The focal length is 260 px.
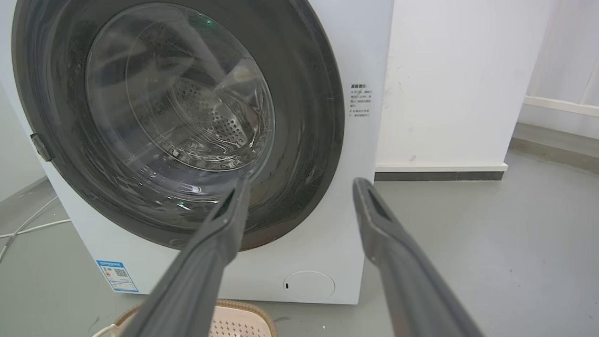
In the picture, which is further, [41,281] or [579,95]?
[579,95]

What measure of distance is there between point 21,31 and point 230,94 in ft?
0.97

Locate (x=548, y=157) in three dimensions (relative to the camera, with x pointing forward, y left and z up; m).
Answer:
(1.214, -1.183, 0.053)

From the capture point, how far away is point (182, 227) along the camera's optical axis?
48.1 cm

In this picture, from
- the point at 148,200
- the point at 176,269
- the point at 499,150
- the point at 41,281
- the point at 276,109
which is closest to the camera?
the point at 176,269

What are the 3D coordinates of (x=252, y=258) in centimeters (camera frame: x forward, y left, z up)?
(54.6, 10.0, -18.9)

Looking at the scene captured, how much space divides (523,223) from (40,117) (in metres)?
1.26

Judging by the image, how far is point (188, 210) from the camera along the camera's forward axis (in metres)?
0.48

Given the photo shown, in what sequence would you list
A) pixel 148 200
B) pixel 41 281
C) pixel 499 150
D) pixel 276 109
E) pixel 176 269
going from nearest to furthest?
pixel 176 269
pixel 276 109
pixel 148 200
pixel 41 281
pixel 499 150

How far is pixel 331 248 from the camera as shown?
0.52 meters

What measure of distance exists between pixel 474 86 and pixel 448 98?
8.7cm

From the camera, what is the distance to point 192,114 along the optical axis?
0.47 m

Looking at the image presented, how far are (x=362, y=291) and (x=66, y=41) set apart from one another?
0.76 metres

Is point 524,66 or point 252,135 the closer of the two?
point 252,135

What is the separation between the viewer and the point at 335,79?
321 millimetres

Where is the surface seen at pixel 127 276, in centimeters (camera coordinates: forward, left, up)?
(61.4, 41.7, -26.2)

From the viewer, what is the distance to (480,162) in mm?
1032

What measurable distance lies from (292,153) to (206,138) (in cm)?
19.3

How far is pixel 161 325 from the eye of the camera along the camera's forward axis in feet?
0.20

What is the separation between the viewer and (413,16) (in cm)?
81.6

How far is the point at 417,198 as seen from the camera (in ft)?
3.29

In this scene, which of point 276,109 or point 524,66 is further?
point 524,66

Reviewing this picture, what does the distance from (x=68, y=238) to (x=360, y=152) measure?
1.07 metres
